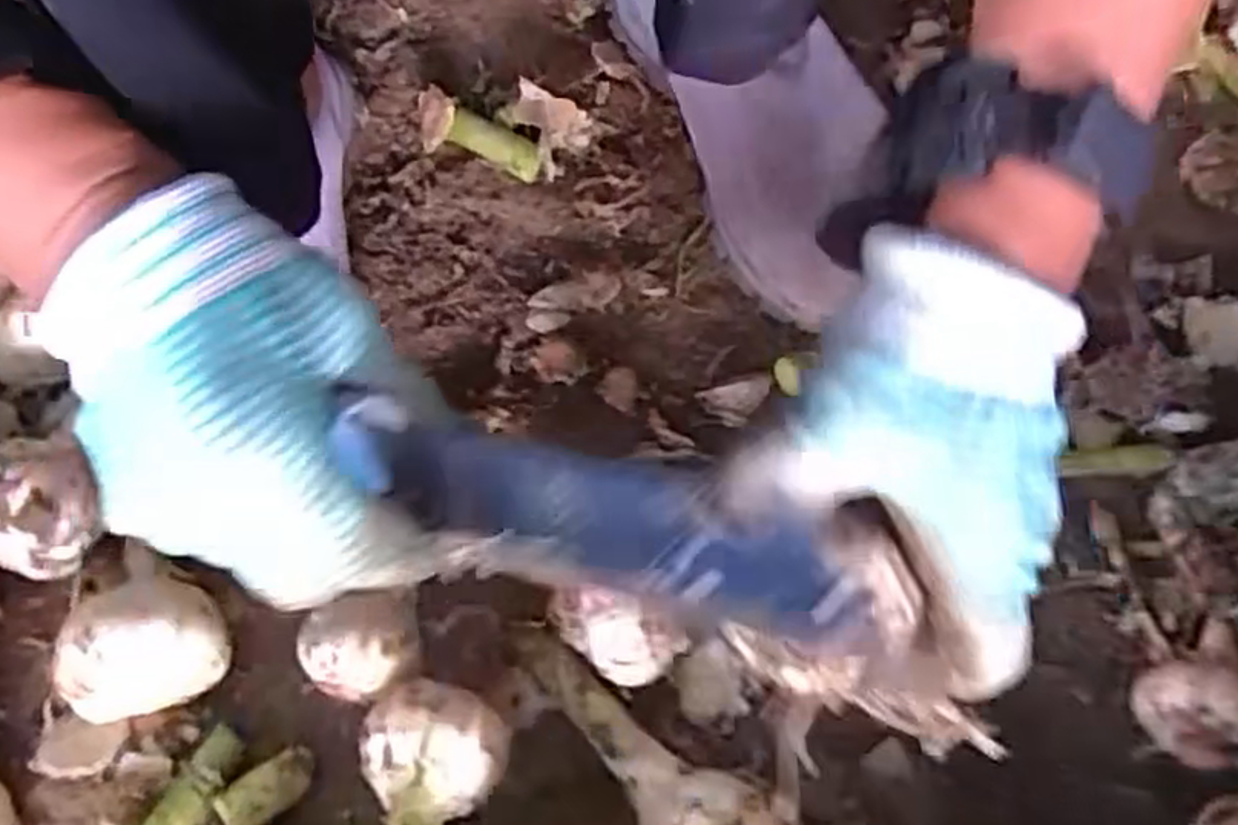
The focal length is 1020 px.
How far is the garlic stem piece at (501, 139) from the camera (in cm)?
50.7
